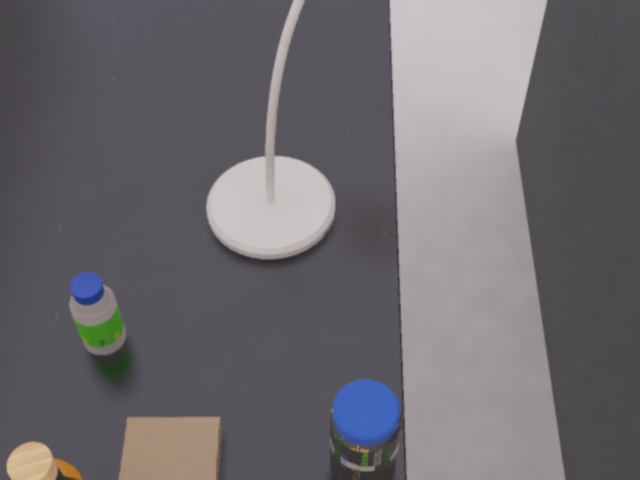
what is distance of the jar seen at [364, 432] to the camera
Answer in centimetres. Digits only.
76.5
what is distance of pixel [51, 197] to the camera
Answer in centimetres. Digits only.
107.8
what is distance of the bottle seen at [96, 314] to the camera
Answer in centimetres. Digits only.
89.5
what is distance of pixel [29, 467] to the camera
Answer in centimetres. Digits only.
62.5
what is distance of pixel [343, 381] to the camera
Answer in centimetres. Digits only.
92.6
what is distance of pixel [418, 441] to the camera
Answer in centimetres. Digits only.
174.2
So which is further, pixel [305, 85] or pixel [390, 417]?
pixel [305, 85]
How far is pixel [142, 454] from where the picture was taken in centimetres? Digits only.
85.4
